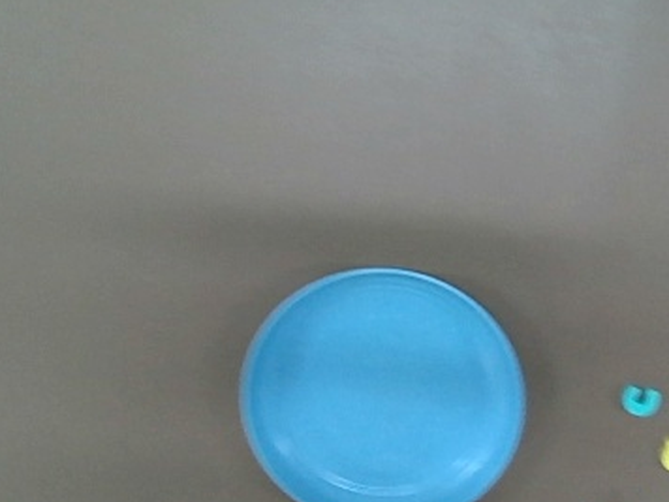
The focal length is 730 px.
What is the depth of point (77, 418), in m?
0.552
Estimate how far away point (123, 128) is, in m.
0.498
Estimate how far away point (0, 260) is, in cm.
52.3
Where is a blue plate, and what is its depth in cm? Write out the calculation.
Pixel: (380, 384)
Opposite edges: (241, 399), (523, 399)
Apparent span = 523 - 241 = 282 px
Actual span ≈ 19.8 cm
Distance from the camera = focal length · actual span / apparent span = 730 · 19.8 / 282 = 51.3 cm
